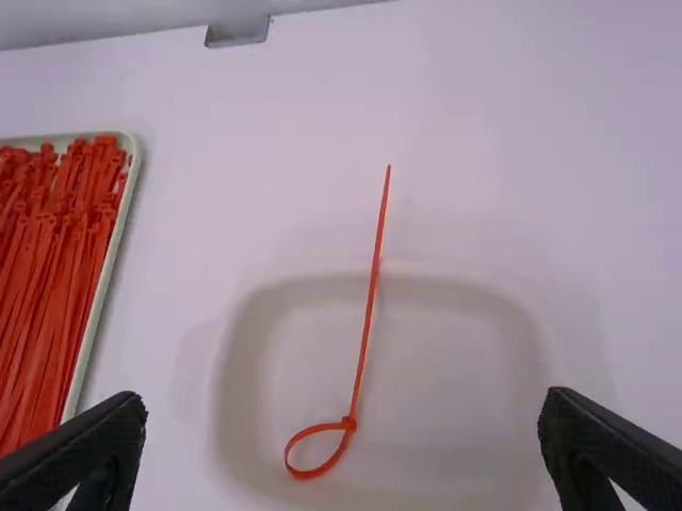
Of the white dish near (118, 217) and the small grey bracket near (237, 32), the lower depth value goes to the white dish.
Of the pale tray near (106, 267) and the point at (335, 292), the one nearer the lens is the point at (335, 292).
The point at (172, 172) lies at roughly 14 inches from the camera.
In terms of distance to the camera, between the point at (509, 259) and the point at (30, 312) the larger belongs to the point at (30, 312).
From the small grey bracket near (237, 32) to the pale tray near (106, 267) it is 10 inches.
